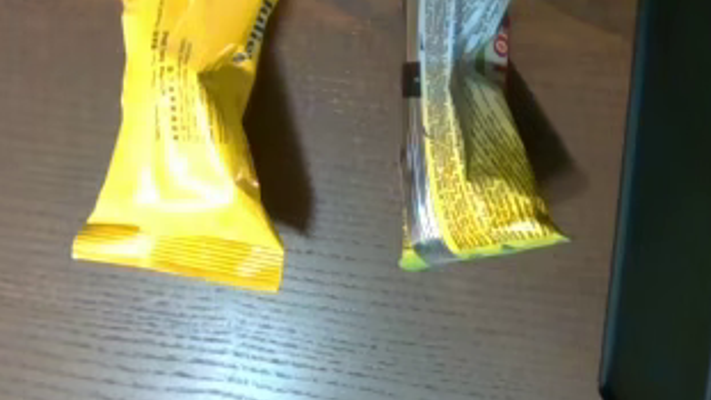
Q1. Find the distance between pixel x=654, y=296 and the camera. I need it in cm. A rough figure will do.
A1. Somewhere near 21 cm.

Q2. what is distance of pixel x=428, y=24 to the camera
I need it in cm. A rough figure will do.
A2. The depth is 21 cm.

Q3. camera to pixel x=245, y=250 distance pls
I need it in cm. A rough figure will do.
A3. It's roughly 23 cm from the lens.

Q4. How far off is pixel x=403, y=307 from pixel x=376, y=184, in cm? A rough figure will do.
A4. The distance is about 4 cm.

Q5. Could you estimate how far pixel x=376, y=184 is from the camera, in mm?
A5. I'd estimate 250 mm.

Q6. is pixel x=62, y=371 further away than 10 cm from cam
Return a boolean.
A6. True

